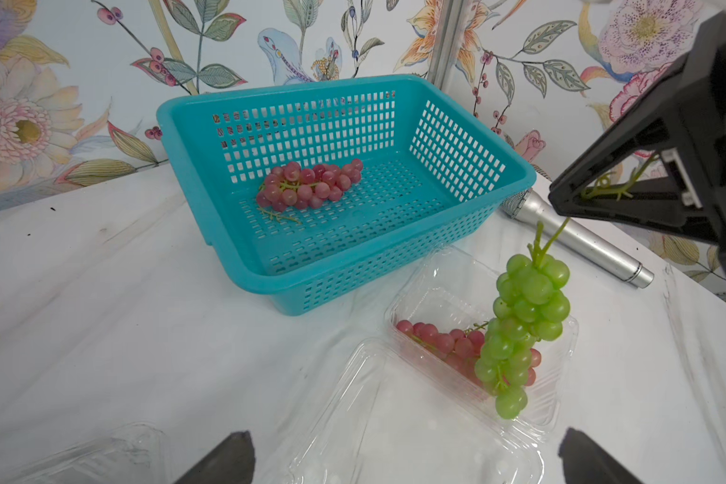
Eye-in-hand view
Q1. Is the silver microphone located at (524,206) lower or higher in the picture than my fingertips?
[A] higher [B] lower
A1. [A]

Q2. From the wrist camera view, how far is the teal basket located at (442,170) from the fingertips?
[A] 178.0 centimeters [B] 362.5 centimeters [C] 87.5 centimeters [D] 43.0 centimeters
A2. [D]

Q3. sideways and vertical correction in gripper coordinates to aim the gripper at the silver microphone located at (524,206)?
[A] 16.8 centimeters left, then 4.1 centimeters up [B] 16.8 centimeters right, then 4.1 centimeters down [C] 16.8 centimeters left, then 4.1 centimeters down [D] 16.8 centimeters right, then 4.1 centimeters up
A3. [B]

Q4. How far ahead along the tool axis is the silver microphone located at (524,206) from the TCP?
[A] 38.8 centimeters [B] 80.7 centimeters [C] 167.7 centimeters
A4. [A]

